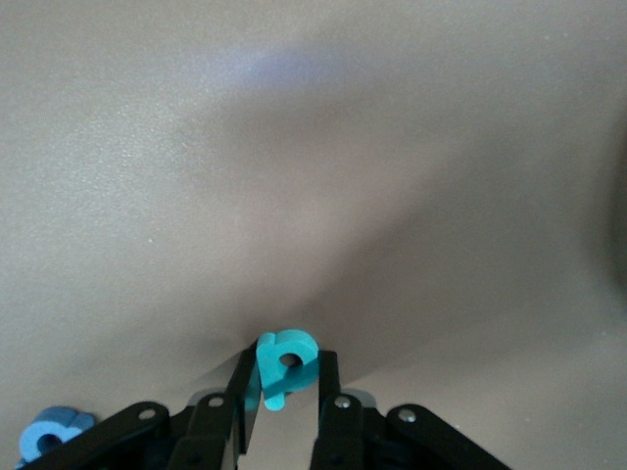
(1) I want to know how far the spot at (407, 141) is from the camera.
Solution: Estimated at 13.7 centimeters.
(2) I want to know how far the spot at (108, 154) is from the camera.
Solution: Estimated at 13.2 centimeters.
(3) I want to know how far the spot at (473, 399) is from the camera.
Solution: Estimated at 16.8 centimeters.
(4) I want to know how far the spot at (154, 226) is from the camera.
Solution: Estimated at 14.0 centimeters.
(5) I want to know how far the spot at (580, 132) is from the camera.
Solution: Estimated at 13.9 centimeters.
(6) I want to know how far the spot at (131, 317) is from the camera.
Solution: Estimated at 14.9 centimeters.
